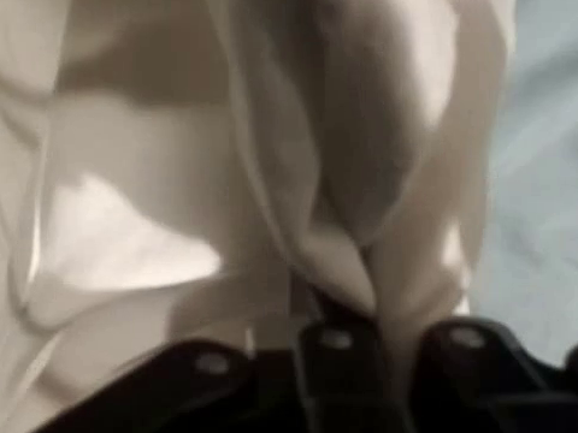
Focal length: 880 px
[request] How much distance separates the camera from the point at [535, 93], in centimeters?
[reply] 45.5 centimeters.
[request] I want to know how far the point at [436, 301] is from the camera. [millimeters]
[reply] 136 millimeters.
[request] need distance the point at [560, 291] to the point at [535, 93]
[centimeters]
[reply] 14.5 centimeters.
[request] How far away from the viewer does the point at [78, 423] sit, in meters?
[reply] 0.105 meters.
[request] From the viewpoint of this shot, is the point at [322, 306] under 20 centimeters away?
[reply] Yes.
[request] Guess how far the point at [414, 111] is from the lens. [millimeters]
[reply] 132 millimeters.
